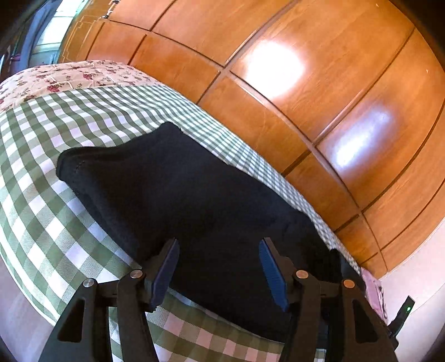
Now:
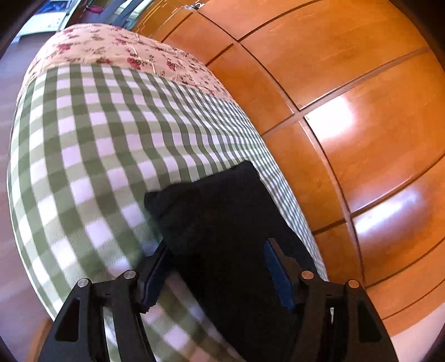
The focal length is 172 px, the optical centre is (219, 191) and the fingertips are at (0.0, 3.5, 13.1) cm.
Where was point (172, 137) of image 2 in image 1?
[89, 127]
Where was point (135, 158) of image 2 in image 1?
[59, 150]
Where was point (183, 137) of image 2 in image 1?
[99, 123]
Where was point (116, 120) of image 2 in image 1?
[43, 131]
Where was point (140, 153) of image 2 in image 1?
[63, 146]
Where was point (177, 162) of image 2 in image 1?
[93, 142]
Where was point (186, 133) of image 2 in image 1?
[101, 120]
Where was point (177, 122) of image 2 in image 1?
[92, 115]
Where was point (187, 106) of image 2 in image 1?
[103, 101]
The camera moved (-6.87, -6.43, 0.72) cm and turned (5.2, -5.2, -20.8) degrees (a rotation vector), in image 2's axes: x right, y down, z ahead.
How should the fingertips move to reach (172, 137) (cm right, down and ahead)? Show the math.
Match in image 1: (89, 127)
Lens distortion: too large to triangulate
Estimated depth ≈ 19.4 cm
Right of the camera ≈ -5.6 cm
Down from the camera ≈ -6.5 cm
From the fingertips = (right, down, depth) - fingertips = (-5.6, -6.5, 19.4) - (0.0, 3.5, 13.1) = (-5.6, -10.0, 6.3) cm
Would closing now pinch that exact spot? no
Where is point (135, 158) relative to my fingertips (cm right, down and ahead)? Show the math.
Match in image 1: (59, 150)
Lens distortion: too large to triangulate
Estimated depth ≈ 14.1 cm
Right of the camera ≈ -7.7 cm
Down from the camera ≈ -3.0 cm
From the fingertips = (right, down, depth) - fingertips = (-7.7, -3.0, 14.1) - (0.0, 3.5, 13.1) = (-7.7, -6.5, 1.0) cm
Would closing now pinch that exact spot? no
